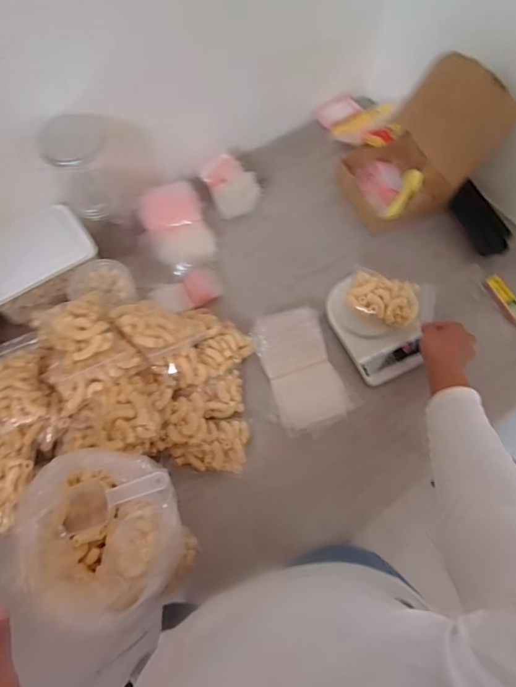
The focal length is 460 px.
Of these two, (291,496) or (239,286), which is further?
(239,286)

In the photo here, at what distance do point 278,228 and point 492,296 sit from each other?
1.271 feet

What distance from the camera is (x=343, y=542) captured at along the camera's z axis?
661 mm

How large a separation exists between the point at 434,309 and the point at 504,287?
16.5 cm

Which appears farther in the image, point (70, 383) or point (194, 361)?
point (194, 361)

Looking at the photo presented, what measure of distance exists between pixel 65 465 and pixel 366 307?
18.81 inches

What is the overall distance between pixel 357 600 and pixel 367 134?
824 millimetres

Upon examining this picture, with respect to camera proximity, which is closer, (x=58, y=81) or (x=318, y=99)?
(x=58, y=81)

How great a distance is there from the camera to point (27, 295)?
731 mm

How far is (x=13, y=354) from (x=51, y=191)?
0.922 ft

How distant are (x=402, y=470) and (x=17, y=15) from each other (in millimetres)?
854

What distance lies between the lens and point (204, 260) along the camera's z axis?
82.2 cm

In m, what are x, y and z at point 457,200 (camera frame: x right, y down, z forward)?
(0.374, -0.269, 0.861)

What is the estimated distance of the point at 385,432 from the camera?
0.696 metres

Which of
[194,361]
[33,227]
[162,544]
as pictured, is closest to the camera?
[162,544]

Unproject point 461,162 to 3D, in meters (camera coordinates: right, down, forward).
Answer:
(0.371, -0.330, 0.838)

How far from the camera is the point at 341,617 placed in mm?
330

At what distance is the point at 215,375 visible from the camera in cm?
69.7

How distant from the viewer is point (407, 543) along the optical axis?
25.22 inches

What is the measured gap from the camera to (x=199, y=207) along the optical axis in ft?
2.742

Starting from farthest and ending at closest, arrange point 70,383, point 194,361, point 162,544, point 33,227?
point 33,227 > point 194,361 > point 70,383 > point 162,544

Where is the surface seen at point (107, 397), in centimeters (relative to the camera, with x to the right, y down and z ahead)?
(-20.3, 7.3, 62.0)

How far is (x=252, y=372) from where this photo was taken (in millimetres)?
729
